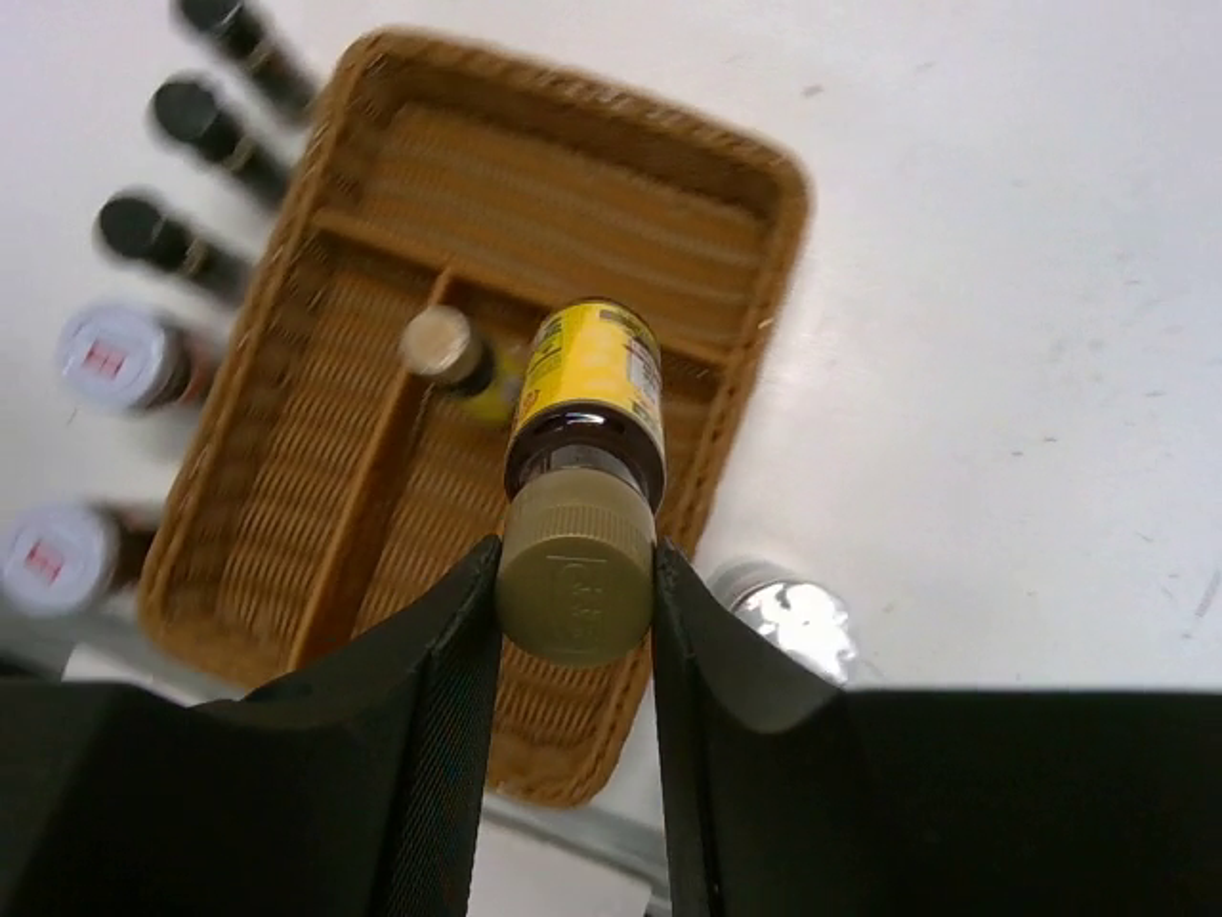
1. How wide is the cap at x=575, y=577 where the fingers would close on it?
around 2.5 centimetres
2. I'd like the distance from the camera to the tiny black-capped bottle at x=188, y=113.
around 39.5 centimetres
